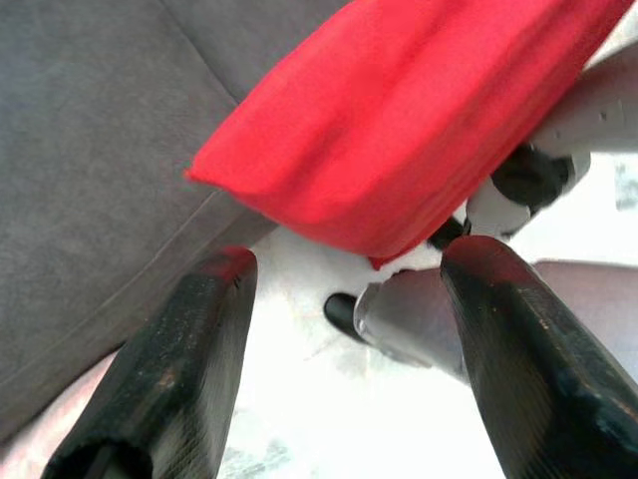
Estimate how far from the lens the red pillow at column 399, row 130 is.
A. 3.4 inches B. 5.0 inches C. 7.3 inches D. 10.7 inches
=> C. 7.3 inches
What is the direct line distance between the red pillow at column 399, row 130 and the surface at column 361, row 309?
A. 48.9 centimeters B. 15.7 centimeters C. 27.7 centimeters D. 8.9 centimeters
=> C. 27.7 centimeters
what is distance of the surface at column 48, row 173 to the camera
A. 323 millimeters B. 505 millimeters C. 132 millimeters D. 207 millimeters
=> A. 323 millimeters
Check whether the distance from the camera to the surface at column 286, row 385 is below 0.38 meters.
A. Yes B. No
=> B. No
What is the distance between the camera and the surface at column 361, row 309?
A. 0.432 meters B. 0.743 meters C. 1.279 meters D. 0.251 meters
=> A. 0.432 meters
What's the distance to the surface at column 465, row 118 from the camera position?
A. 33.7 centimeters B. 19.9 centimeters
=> B. 19.9 centimeters
